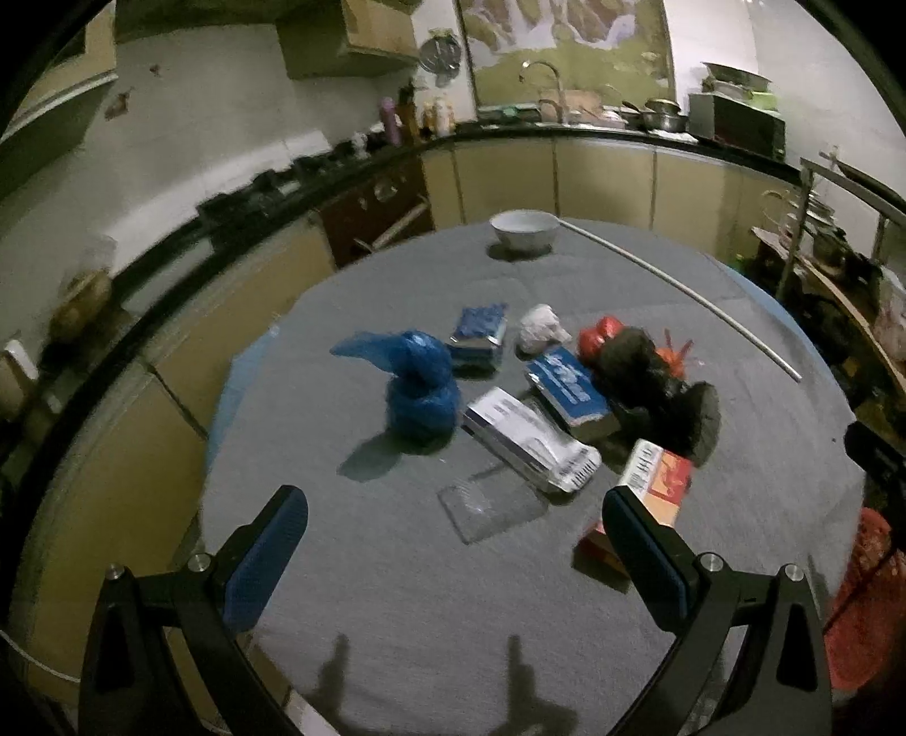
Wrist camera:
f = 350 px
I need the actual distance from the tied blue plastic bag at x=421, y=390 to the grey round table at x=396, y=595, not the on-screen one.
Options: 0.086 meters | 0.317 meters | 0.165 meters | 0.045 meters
0.165 meters

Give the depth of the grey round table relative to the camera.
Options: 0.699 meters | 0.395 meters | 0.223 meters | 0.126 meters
0.223 meters

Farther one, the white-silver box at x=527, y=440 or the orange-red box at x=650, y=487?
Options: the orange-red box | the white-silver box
the white-silver box

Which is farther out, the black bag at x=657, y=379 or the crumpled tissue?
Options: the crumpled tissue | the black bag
the crumpled tissue

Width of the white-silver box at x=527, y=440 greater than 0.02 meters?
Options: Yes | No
Yes

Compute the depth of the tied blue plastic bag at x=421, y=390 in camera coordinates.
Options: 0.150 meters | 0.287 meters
0.287 meters

